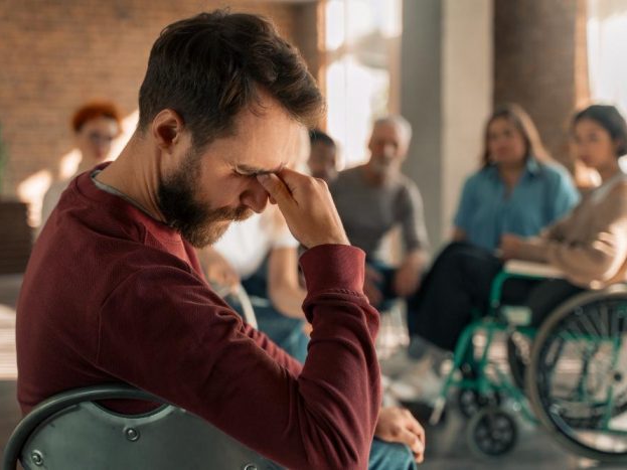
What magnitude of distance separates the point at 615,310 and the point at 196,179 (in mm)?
2315

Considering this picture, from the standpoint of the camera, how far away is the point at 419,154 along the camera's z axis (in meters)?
5.97

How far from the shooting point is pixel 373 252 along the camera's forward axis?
4.31 m

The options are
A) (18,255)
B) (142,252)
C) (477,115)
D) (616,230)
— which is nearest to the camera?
(142,252)

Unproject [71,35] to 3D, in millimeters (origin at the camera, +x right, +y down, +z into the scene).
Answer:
(-2767, -2283, 9716)

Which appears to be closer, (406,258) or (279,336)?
(279,336)

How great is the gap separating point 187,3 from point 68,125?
205cm

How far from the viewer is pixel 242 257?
9.08 ft

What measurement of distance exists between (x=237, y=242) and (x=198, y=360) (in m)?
1.89

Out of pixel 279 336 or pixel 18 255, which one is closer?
pixel 279 336

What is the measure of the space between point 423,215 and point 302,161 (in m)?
2.95

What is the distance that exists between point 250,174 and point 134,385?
11.6 inches

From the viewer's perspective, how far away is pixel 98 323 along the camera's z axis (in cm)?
89

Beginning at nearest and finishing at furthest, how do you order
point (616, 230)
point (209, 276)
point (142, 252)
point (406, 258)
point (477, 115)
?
point (142, 252), point (209, 276), point (616, 230), point (406, 258), point (477, 115)

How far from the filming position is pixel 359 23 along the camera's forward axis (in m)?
9.73

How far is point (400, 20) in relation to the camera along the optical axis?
19.7 ft

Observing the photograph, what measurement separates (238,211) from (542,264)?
7.51 ft

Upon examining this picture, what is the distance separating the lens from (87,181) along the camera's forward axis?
1058mm

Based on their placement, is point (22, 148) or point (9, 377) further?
point (22, 148)

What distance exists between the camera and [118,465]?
94 centimetres

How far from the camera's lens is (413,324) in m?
3.68

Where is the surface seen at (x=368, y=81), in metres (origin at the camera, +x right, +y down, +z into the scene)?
(0.64, -1.77, 9.79)

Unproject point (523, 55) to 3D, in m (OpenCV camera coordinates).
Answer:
(1.79, -1.53, 7.28)
